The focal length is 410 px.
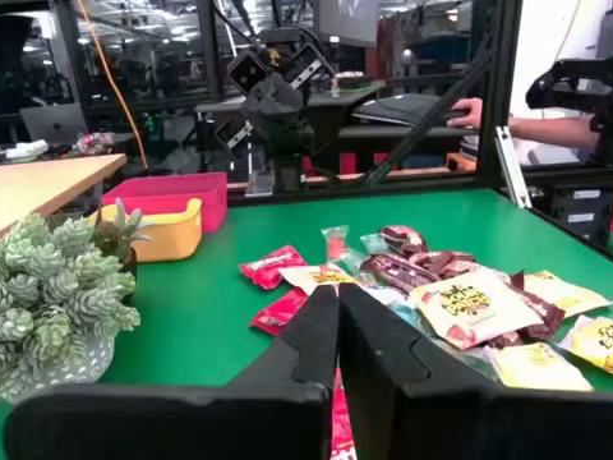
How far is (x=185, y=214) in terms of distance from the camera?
23.59 inches

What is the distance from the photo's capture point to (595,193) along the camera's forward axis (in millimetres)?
771

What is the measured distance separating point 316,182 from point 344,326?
703 mm

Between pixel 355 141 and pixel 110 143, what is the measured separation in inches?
58.89

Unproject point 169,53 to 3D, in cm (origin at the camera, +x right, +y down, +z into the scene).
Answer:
(-103.9, -133.4, 306.1)

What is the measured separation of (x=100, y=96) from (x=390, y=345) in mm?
3540

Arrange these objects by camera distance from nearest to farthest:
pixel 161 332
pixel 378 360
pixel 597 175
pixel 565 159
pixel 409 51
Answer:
pixel 378 360
pixel 161 332
pixel 597 175
pixel 565 159
pixel 409 51

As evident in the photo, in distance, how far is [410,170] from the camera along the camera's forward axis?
83.7cm

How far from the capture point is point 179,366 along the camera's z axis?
355 mm

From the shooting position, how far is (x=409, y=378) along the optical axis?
61 mm

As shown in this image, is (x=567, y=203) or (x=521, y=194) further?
(x=567, y=203)

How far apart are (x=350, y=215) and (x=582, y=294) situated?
33.8 cm

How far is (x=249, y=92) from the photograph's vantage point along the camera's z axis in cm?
56.1

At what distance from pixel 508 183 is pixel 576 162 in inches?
8.73

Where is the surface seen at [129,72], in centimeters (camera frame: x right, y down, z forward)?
(-134.5, -119.6, 305.7)

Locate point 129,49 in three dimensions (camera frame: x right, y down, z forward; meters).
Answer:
(-1.326, -1.351, 3.013)

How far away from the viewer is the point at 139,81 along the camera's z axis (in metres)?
3.084

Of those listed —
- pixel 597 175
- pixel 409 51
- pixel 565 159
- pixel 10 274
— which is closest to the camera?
pixel 10 274

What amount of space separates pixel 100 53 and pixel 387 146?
2812mm

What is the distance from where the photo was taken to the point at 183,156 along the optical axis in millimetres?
3309

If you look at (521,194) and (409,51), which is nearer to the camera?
(521,194)

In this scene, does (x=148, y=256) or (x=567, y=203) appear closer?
(x=148, y=256)

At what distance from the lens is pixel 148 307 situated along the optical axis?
0.447 metres
